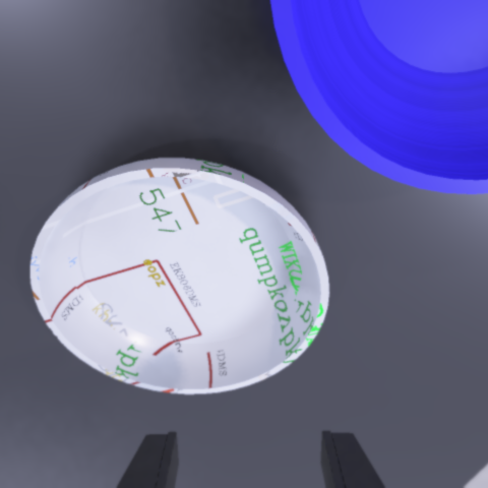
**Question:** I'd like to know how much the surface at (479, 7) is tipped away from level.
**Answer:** approximately 0°

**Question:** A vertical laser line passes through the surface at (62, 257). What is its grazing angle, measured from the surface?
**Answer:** approximately 35°

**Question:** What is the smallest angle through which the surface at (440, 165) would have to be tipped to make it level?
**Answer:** approximately 74°

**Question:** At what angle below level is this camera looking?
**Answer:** approximately 55°

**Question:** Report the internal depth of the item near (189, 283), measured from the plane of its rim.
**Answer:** approximately 1.9 cm

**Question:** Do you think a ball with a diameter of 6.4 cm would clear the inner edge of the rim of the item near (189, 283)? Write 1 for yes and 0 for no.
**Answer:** 1

